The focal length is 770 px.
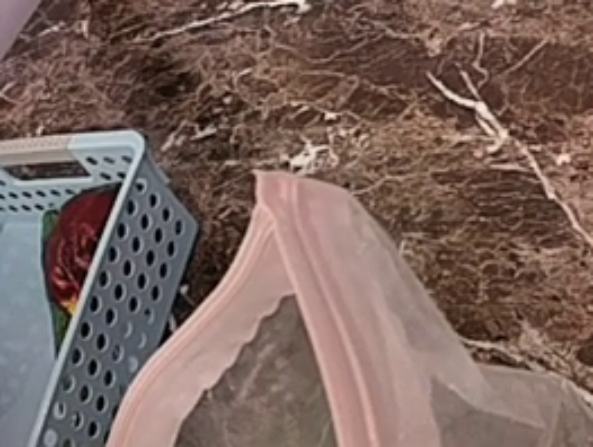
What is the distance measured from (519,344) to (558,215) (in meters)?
0.08

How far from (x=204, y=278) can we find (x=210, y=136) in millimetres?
115

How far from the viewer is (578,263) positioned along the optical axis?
0.38 metres

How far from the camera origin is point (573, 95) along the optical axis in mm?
430

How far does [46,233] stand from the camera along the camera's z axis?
0.52 meters

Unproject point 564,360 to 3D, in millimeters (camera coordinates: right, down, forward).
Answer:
(128, 65, 351)

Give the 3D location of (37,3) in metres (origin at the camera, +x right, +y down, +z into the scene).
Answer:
(-0.292, -0.248, 0.817)

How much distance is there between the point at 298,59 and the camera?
540mm

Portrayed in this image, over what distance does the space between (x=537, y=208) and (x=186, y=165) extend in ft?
0.80

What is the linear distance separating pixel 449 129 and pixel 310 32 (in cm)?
15.2

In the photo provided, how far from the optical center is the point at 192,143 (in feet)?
1.76

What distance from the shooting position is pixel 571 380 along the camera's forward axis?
34.4 centimetres

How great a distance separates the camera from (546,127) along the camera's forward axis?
1.400ft

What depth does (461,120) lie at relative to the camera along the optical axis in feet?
1.49

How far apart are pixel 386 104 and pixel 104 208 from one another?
0.609 ft

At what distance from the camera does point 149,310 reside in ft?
1.44

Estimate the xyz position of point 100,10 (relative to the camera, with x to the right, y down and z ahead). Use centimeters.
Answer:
(-18.5, -20.1, 69.6)
